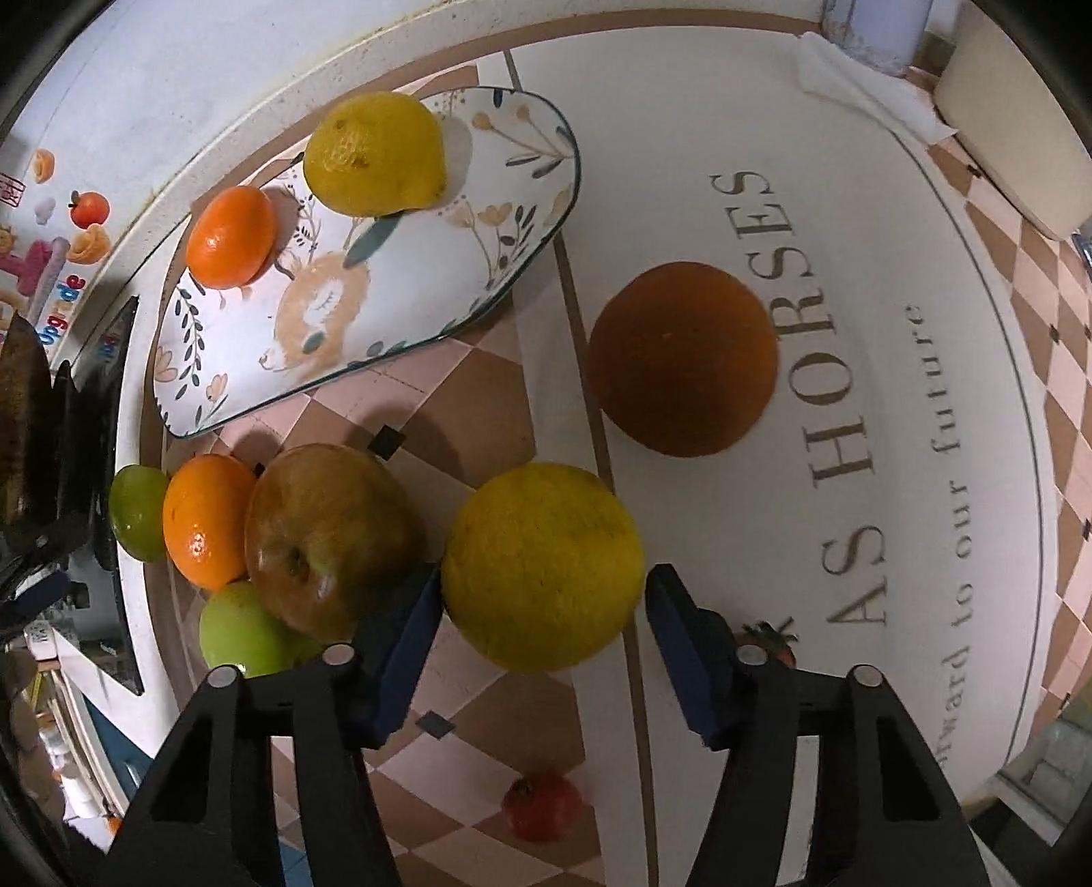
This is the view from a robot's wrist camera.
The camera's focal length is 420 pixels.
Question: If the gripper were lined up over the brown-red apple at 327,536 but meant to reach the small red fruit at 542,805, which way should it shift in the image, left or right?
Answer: right

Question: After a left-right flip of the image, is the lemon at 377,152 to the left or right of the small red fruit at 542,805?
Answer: right

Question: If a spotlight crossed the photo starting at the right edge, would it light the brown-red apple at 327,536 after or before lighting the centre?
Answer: after

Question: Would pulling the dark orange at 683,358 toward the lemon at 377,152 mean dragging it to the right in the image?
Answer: no

